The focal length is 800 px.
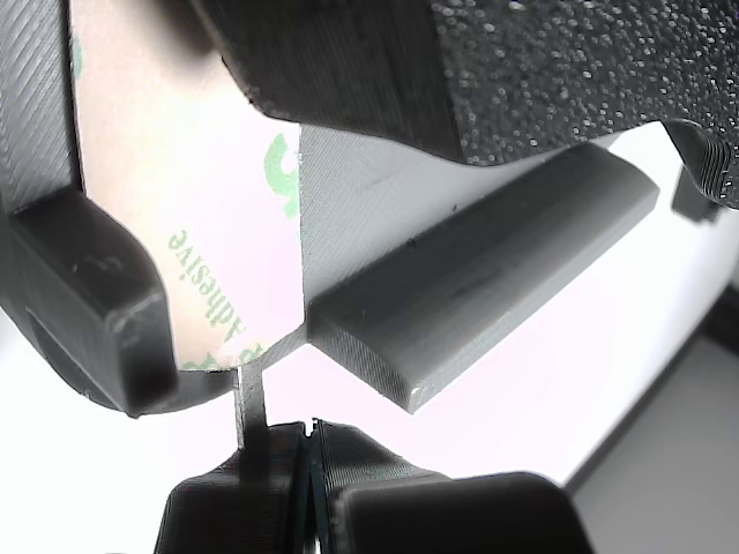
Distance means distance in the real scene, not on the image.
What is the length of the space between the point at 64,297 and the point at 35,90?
20mm

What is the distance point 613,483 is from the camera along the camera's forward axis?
767 mm

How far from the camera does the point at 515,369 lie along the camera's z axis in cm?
39.0

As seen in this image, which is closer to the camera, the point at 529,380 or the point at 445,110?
the point at 445,110

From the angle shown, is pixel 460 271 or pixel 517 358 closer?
pixel 460 271

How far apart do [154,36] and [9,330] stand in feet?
0.218

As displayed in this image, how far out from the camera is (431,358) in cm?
11.6

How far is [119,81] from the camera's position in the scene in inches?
2.87

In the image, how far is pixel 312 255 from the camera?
11.5 centimetres

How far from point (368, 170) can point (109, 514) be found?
10.9 cm

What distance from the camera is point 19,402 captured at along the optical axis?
130 millimetres

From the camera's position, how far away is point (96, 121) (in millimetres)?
73

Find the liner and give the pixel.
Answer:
[198, 231]

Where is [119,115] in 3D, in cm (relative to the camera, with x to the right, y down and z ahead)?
(-2.7, -1.8, 7.5)

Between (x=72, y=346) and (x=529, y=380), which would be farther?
(x=529, y=380)

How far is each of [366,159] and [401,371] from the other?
0.101ft

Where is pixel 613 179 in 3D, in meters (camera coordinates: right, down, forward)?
(0.049, -0.025, 0.163)

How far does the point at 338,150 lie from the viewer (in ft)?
0.355
